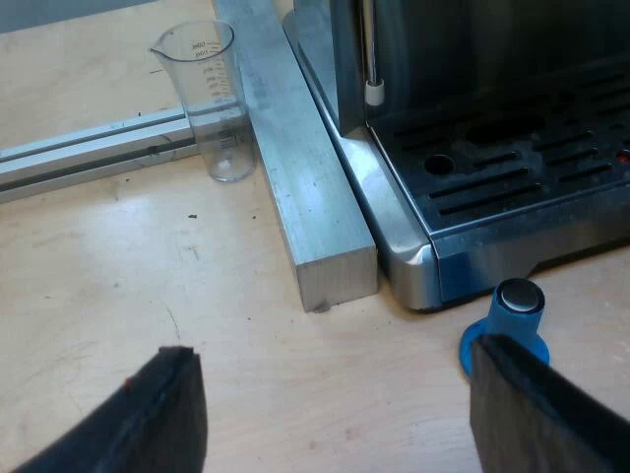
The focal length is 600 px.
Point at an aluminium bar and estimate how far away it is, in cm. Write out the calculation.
Position in the image: (305, 177)
Edges: (262, 157), (329, 138)
Size in the image = sqrt((329 - 262)^2 + (157 - 138)^2) = 70 px
Real size: about 5.0 cm
Distance = focal length * real size / size in the image = 600 * 5.0 / 70 = 42.9 cm
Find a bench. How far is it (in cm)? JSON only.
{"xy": [196, 297], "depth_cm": 41.3}
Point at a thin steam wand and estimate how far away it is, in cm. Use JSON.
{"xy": [373, 68], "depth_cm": 38.6}
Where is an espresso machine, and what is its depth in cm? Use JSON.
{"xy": [414, 247], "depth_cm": 35.4}
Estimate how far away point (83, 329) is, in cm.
40.4
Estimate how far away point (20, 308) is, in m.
0.420
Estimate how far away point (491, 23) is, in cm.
39.3
